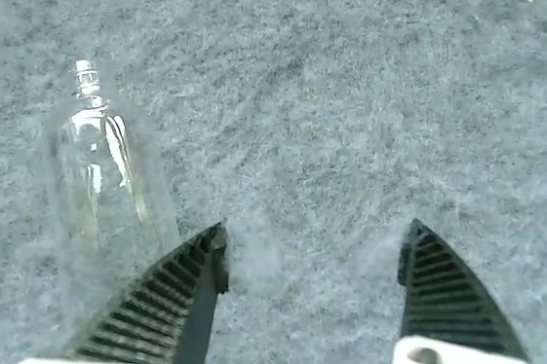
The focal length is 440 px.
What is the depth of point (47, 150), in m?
0.190
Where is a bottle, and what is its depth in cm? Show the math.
Location: (110, 201)
Edges: (50, 199), (167, 186)
Size in pixels = sqrt((167 - 50)^2 + (199 - 186)^2) = 118 px
Real size ≈ 4.9 cm
Depth = focal length * real size / size in pixels = 440 * 4.9 / 118 = 18.3 cm
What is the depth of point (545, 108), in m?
0.187
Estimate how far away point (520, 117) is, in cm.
18.7
